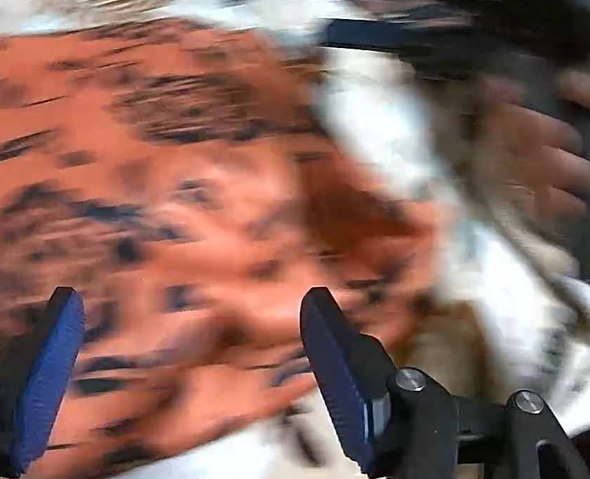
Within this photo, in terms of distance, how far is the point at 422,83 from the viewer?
479 mm

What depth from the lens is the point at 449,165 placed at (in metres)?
0.403

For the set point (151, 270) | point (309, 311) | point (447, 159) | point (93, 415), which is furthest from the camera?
point (447, 159)

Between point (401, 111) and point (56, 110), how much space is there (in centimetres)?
33.8

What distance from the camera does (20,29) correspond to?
0.303 metres

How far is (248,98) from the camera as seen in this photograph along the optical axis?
0.260 metres

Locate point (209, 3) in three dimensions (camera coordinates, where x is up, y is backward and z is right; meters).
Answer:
(0.257, -0.419, -0.084)

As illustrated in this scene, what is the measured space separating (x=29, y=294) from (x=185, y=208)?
0.079 meters

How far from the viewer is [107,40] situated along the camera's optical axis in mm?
261

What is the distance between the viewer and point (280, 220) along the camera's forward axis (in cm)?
21.6

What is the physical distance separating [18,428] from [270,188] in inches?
6.84

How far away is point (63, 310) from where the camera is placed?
0.305 feet

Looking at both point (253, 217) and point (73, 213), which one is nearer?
point (73, 213)

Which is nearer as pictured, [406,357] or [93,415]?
[93,415]

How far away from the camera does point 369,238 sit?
0.754 ft

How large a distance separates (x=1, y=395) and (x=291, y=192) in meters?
0.180

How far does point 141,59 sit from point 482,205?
320 mm

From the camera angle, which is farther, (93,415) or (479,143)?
(479,143)

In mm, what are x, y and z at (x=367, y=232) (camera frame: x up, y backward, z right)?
(3, -230, 39)

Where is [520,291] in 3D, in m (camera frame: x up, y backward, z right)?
(-0.050, -0.347, 0.202)

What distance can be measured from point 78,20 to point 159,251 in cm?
30.2

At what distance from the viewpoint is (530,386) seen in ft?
0.994

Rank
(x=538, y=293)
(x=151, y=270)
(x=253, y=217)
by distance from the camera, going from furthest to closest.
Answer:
(x=538, y=293), (x=253, y=217), (x=151, y=270)
